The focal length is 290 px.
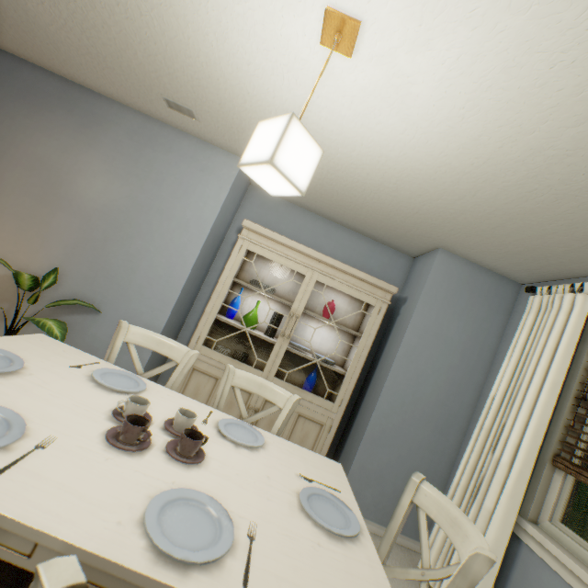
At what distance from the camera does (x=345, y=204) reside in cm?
265

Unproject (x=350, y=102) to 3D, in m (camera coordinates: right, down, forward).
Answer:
(0.29, -0.98, 1.51)

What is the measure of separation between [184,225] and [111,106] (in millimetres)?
1260

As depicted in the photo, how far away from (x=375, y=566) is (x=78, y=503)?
0.86m

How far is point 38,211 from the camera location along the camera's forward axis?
2.53 meters

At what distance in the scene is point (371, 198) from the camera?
7.74 ft

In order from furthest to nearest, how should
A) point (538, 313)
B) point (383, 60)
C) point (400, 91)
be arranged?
1. point (538, 313)
2. point (400, 91)
3. point (383, 60)

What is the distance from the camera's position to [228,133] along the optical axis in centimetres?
233

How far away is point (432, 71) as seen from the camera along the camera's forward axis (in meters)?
1.18

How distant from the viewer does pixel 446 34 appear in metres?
1.04

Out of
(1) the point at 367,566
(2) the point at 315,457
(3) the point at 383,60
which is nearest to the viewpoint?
(1) the point at 367,566

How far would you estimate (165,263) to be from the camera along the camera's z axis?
2.55m

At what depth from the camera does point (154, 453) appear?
98 centimetres

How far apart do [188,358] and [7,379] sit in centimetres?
75

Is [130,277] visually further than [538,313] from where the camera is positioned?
Yes

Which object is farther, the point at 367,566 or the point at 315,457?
the point at 315,457

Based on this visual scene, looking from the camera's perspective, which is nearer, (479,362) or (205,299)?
(479,362)

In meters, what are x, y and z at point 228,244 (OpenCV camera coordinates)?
(-0.69, -0.52, 3.11)

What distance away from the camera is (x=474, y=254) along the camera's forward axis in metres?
2.53

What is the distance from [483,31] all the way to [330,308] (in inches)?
82.8

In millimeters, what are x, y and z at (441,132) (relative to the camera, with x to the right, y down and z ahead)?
(728, -796, 1451)

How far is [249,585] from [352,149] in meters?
2.04

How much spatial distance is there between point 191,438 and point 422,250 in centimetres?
263
